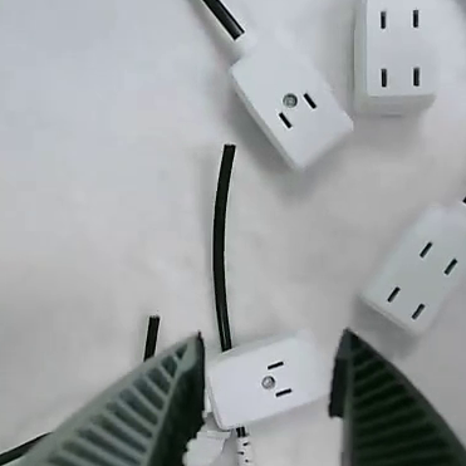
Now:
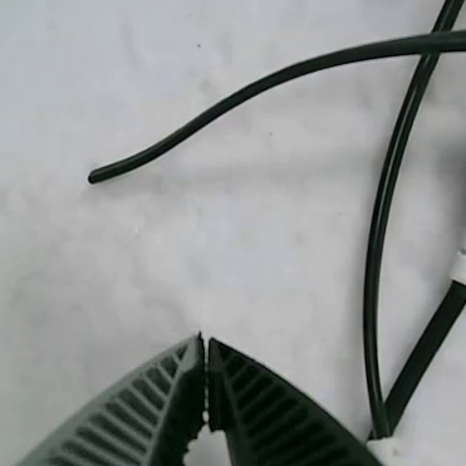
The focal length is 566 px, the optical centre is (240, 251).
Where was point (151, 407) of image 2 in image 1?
on the gripper
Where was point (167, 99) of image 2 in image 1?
[24, 415]
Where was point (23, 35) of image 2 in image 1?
out of view
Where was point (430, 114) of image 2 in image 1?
hidden
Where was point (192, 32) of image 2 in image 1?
[27, 371]
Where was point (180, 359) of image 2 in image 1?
on the gripper
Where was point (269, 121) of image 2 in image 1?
hidden
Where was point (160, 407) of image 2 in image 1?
on the gripper
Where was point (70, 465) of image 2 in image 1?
on the gripper
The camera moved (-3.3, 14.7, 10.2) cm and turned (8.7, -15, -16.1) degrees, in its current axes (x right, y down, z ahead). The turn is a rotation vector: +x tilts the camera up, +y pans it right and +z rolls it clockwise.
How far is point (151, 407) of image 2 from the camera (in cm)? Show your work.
Same point in image 1: it moves with the camera, so can't triangulate
Depth: about 10.6 cm
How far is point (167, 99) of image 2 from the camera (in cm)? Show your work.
Same point in image 1: (24, 415)
Lens distortion: small
Without the rotation = (24, 415) rotated by (-8.7, 15, 16.1) degrees = (127, 451)
Shift in y = 451 - 99 = 352 px
Pixels from centre = 451 - 251 = 200 px
Depth = (focal length * move down - pixels from centre * move ahead) / shift = (566 * 14.7 - 200 * 10.2) / 352 = (8320.2 - 2040) / 352 = 6280.2 / 352 = 17.8 cm
